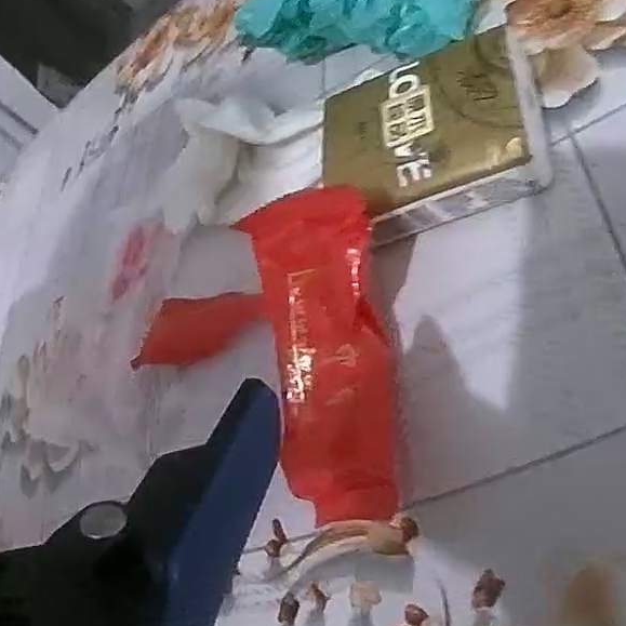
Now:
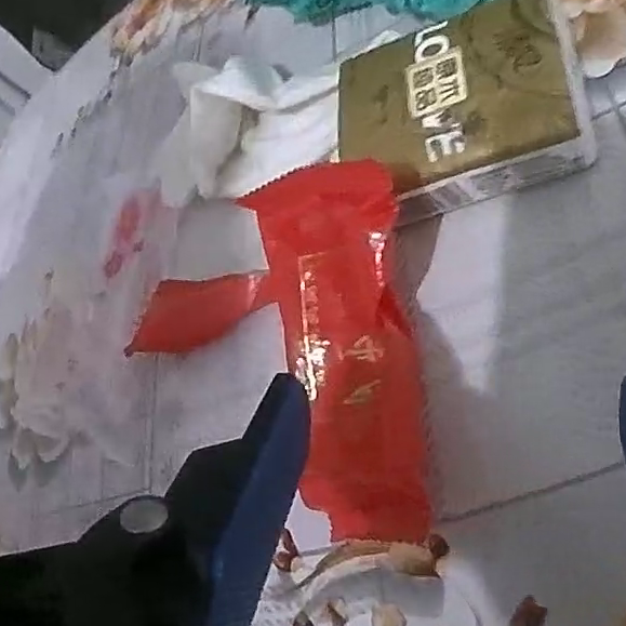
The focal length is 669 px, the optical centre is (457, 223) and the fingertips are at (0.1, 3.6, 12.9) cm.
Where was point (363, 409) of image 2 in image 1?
[344, 409]
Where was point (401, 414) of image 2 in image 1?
[377, 412]
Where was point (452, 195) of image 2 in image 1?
[422, 216]
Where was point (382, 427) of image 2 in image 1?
[360, 424]
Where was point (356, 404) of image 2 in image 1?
[338, 405]
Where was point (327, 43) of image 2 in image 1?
[317, 80]
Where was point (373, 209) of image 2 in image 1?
[348, 229]
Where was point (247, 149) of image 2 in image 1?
[242, 179]
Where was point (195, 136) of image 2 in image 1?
[195, 168]
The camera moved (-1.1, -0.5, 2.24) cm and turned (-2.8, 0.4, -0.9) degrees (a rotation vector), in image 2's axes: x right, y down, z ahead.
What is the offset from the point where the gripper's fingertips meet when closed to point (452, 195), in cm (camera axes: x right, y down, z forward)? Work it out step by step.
Same point in image 1: (422, 216)
Lens distortion: small
Corrected for the turn = (422, 216) rotated by (2.8, -0.4, 0.9) degrees = (418, 183)
Shift in x = 418 - 452 = -34 px
Pixels from centre = 418 - 457 = -39 px
Depth = (focal length × move right - pixels from centre × move ahead) / shift = (669 × (-1.1) - (-39) × 2.24) / (-34) = (-735.9 - (-87.36)) / (-34) = -648.54 / (-34) = 19.1 cm
Right of the camera = (x - centre x) × depth / focal length = (452 - 457) × 19.1 / 669 = -0.1 cm
Down from the camera = (y - centre y) × depth / focal length = (195 - 223) × 19.1 / 669 = -0.8 cm
Offset = (right, down, depth) - fingertips = (-0.1, -0.8, 19.1) - (0.1, 3.6, 12.9) = (-0.2, -4.4, 6.2) cm
Between the fingers? no
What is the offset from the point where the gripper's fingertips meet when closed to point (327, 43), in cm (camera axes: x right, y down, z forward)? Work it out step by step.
Same point in image 1: (317, 80)
Lens distortion: small
Corrected for the turn = (317, 80) rotated by (2.8, -0.4, 0.9) degrees = (313, 43)
Shift in x = 313 - 327 = -14 px
Pixels from centre = 313 - 457 = -144 px
Depth = (focal length × move right - pixels from centre × move ahead) / shift = (669 × (-1.1) - (-144) × 2.24) / (-14) = (-735.9 - (-322.56)) / (-14) = -413.34 / (-14) = 29.5 cm
Right of the camera ≈ -6.0 cm
Down from the camera ≈ -8.2 cm
Offset = (right, down, depth) - fingertips = (-6.0, -8.2, 29.5) - (0.1, 3.6, 12.9) = (-6.1, -11.8, 16.6) cm
Between the fingers? no
